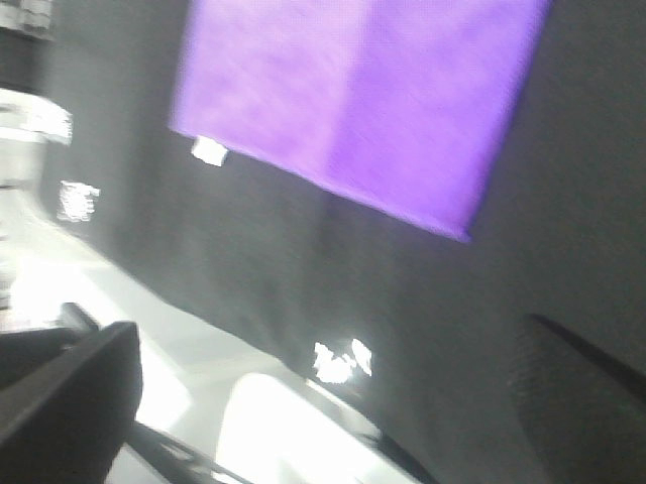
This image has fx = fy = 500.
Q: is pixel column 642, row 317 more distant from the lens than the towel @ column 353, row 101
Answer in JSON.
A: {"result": false}
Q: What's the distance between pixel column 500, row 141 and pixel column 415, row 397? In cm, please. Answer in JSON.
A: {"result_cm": 16.2}
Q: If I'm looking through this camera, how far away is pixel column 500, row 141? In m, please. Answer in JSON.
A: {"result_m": 0.282}
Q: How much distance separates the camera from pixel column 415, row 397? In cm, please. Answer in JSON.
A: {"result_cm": 31.4}
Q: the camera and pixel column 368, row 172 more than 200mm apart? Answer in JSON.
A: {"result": true}
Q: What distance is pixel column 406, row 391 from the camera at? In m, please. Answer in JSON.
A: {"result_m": 0.318}
